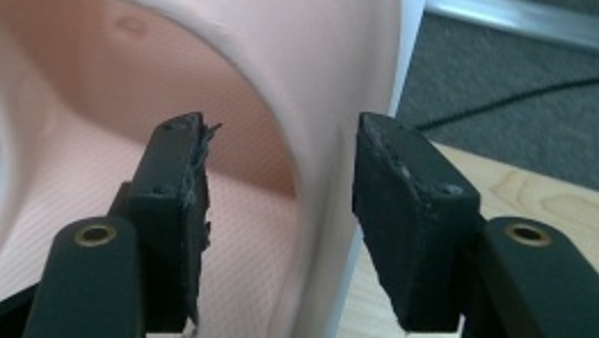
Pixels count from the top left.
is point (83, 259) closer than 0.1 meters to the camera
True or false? true
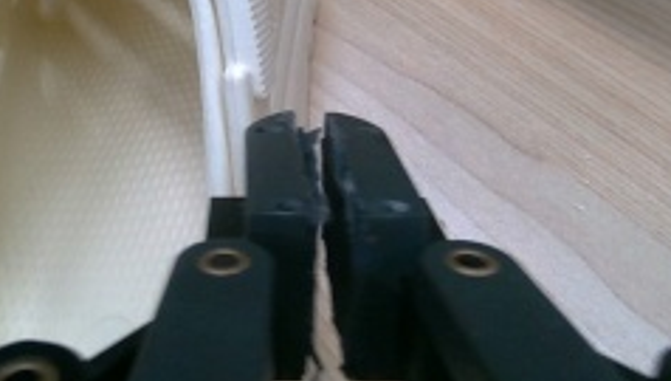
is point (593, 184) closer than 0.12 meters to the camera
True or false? false
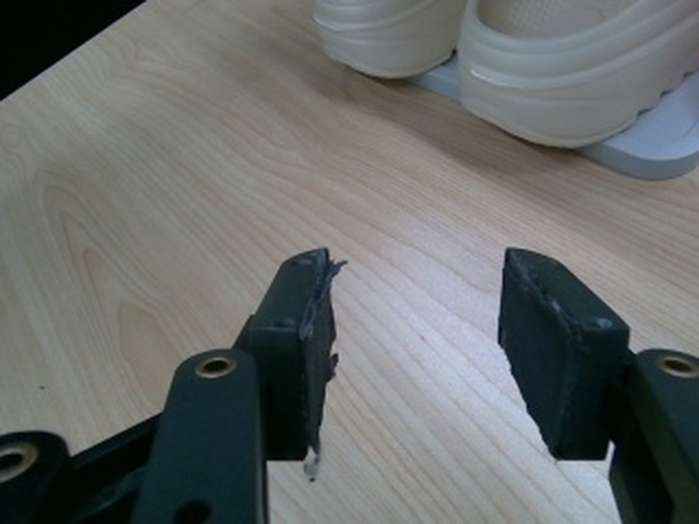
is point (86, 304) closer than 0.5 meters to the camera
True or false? true
